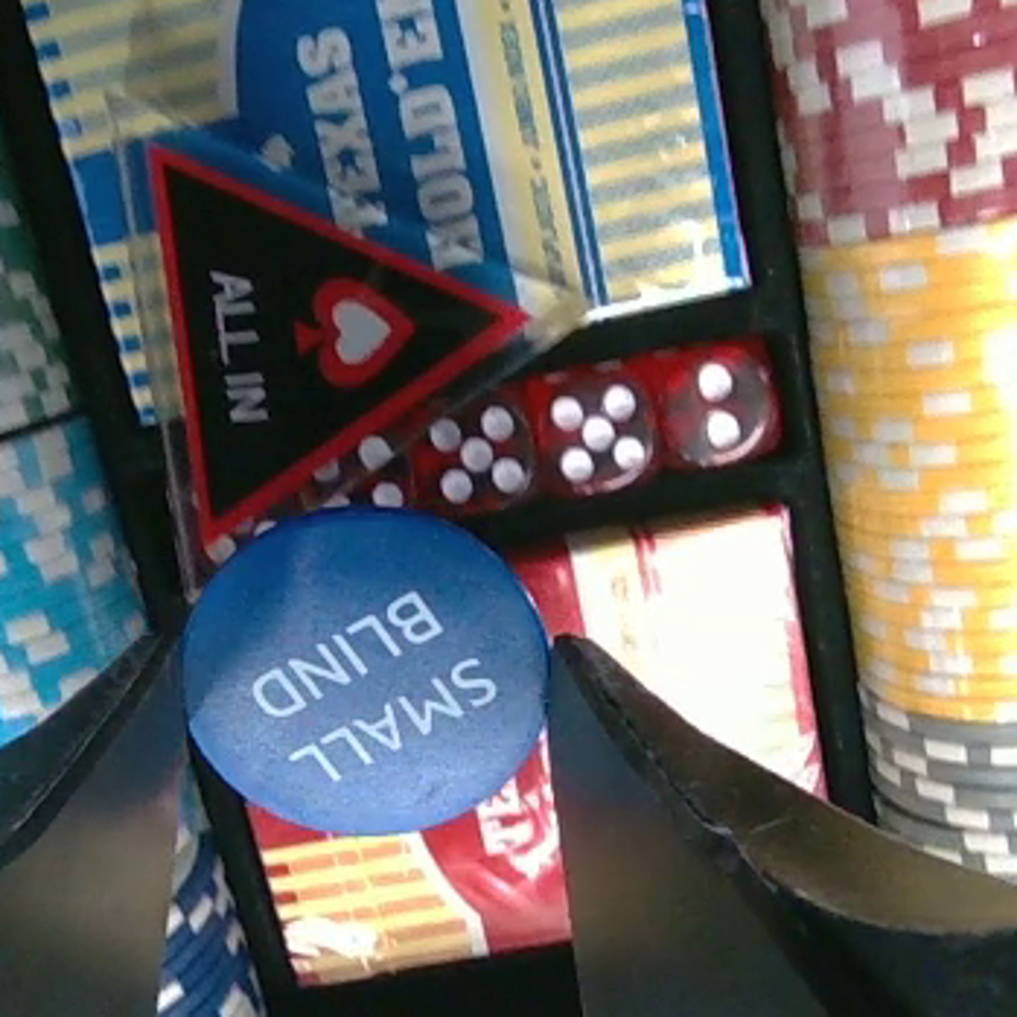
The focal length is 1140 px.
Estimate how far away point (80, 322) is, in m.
0.165
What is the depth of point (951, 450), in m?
0.146
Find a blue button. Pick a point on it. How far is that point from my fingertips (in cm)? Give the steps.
Where the fingertips would meet: at (367, 663), depth ≈ 14.9 cm
Blue button: at (368, 645), depth ≈ 13.7 cm
Ahead = object depth - fingertip depth = 13.7 - 14.9 = -1.2 cm
Right of the fingertips ≈ 0.0 cm
Down from the fingertips ≈ -0.3 cm
Distance = √(ahead² + right² + down²) = √((-1.2)² + 0.0² + (-0.3)²) = 1.2 cm
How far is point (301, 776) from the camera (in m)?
0.141
